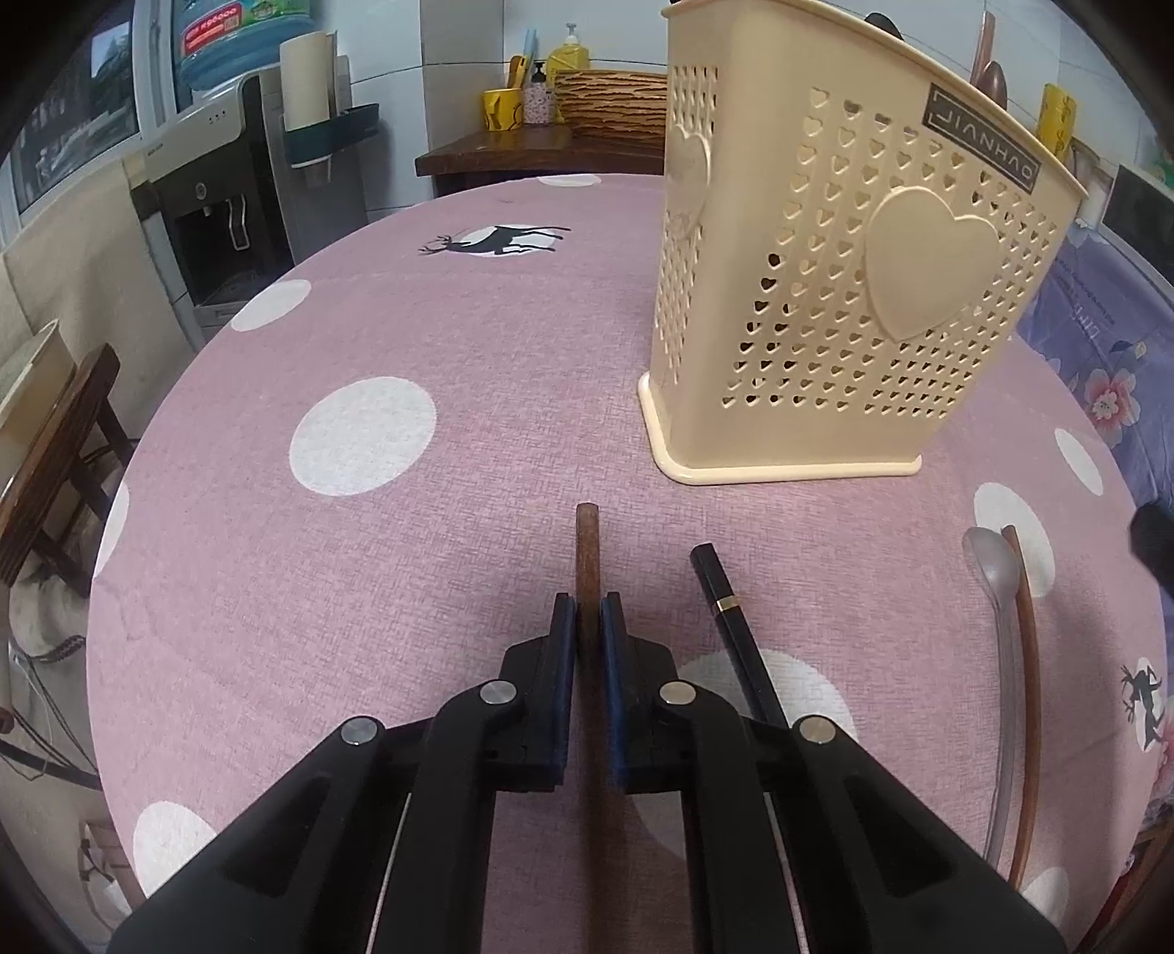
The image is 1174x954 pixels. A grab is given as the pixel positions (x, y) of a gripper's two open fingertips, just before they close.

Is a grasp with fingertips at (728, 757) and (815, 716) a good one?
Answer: No

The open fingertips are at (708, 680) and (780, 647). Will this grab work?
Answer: Yes

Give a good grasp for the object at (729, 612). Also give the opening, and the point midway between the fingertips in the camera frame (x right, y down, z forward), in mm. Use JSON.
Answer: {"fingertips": [[688, 649], [774, 619]], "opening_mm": 30, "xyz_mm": [43, 42, 125]}

